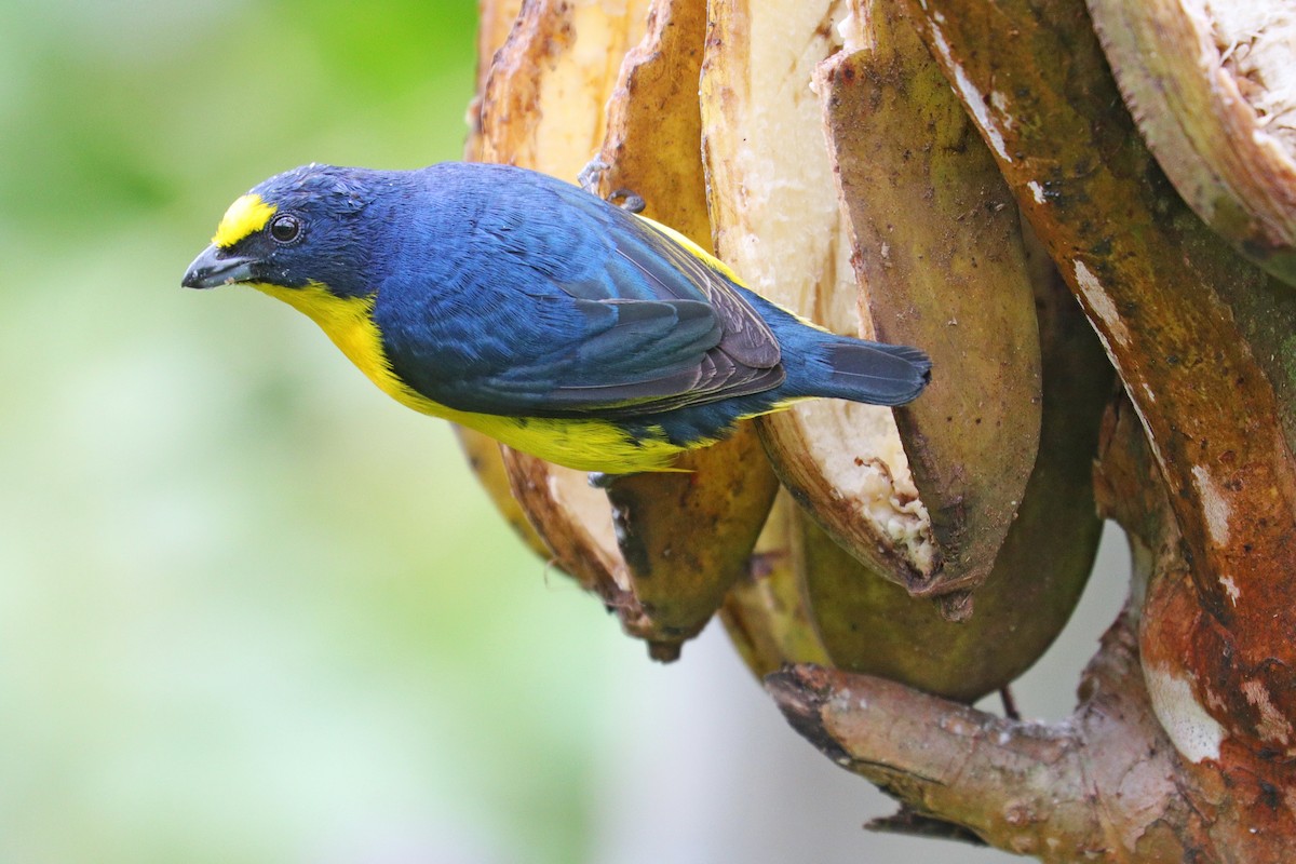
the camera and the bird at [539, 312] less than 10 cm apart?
No
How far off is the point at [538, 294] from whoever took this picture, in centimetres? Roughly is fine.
27 cm
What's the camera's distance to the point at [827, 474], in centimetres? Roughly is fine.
23 cm
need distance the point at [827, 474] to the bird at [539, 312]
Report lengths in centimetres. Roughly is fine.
6 cm
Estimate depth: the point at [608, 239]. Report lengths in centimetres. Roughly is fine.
26 cm
